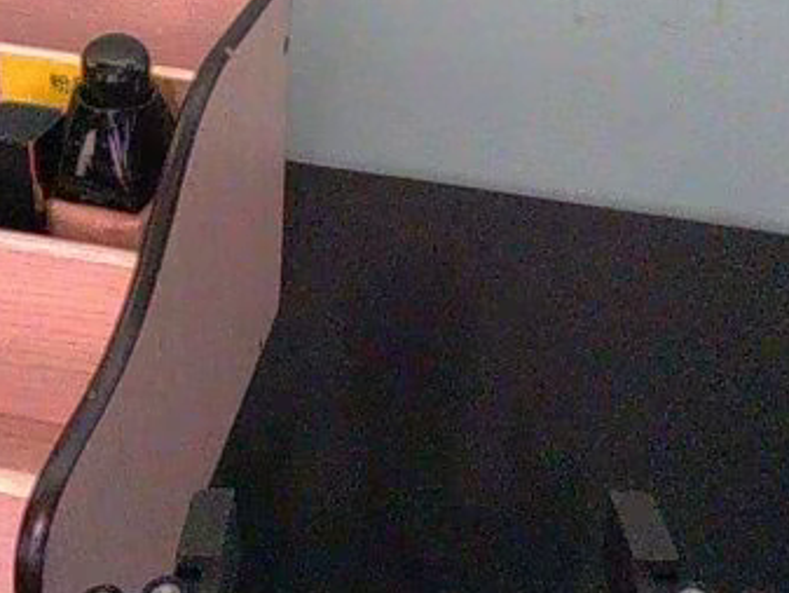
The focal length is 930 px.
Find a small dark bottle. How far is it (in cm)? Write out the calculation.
Position in the image: (118, 125)
Endpoints: (105, 205), (135, 38)
Apparent span = sqrt((135 - 105)**2 + (205 - 38)**2) = 170 px
Actual span ~ 4.2 cm
Distance = focal length * actual span / apparent span = 930 * 4.2 / 170 = 23.0 cm
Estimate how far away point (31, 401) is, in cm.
24.8
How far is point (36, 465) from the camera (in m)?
0.242
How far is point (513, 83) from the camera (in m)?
0.434
